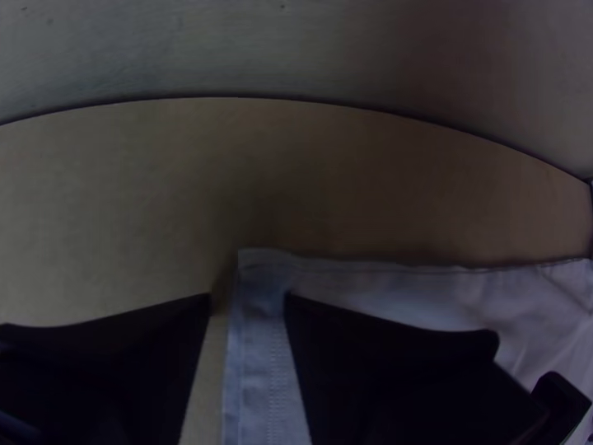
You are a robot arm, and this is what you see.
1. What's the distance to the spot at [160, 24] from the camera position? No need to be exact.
10 cm.
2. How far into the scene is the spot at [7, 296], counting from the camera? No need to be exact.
9 cm.
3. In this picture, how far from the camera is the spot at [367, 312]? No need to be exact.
12 cm.
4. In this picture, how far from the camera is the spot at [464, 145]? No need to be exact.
18 cm.
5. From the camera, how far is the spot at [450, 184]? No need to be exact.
16 cm.
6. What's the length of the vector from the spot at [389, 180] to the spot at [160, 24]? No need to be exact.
15 cm.
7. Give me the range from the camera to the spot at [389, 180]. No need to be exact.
15 cm.
